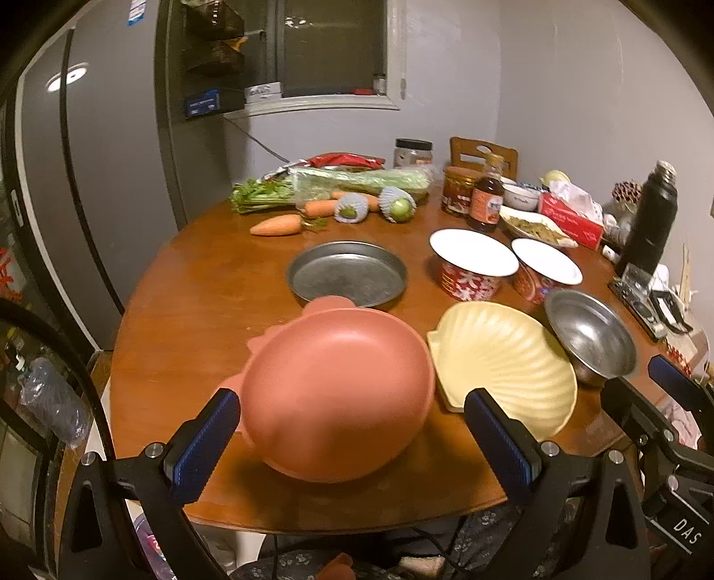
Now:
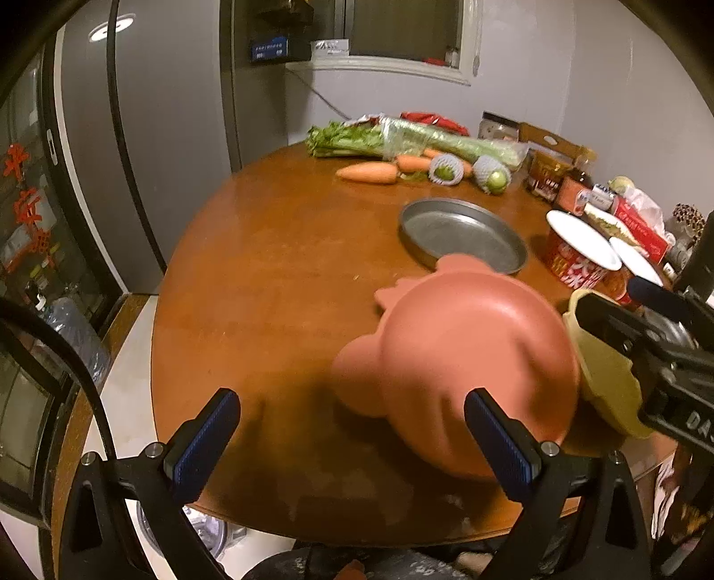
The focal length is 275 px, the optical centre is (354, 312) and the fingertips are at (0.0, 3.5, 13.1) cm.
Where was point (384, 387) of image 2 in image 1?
[245, 423]
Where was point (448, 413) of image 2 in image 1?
[303, 438]
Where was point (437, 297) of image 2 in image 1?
[295, 340]
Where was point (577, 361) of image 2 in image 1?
[433, 374]
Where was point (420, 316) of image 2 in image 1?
[277, 359]
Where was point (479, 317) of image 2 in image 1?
[339, 350]
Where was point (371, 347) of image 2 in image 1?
[235, 389]
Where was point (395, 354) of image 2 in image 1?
[253, 395]
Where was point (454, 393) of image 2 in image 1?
[306, 420]
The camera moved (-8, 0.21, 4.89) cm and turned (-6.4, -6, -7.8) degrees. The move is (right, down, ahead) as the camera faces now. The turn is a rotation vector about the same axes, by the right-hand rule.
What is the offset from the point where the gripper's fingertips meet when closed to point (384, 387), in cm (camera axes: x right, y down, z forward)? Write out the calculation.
In image 1: (245, 423)
Lens distortion: too large to triangulate
Depth by eye ~ 12.8 cm
Right of the camera = (x - centre x) * depth / focal length = (384 - 354) * 12.8 / 275 = 1.4 cm
Down from the camera = (y - centre y) * depth / focal length = (387 - 312) * 12.8 / 275 = 3.5 cm
From the fingertips = (right, down, depth) - fingertips = (1.4, 3.5, 12.8) - (0.0, 3.5, 13.1) = (1.4, 0.0, -0.3) cm
Between the fingers? yes
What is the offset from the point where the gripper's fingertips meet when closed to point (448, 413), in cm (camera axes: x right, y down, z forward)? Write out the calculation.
In image 1: (303, 438)
Lens distortion: too large to triangulate
Depth by eye ~ 13.9 cm
Right of the camera ~ 5.2 cm
Down from the camera ~ 5.6 cm
From the fingertips = (right, down, depth) - fingertips = (5.2, 5.6, 13.9) - (0.0, 3.5, 13.1) = (5.2, 2.1, 0.8) cm
Between the fingers? no
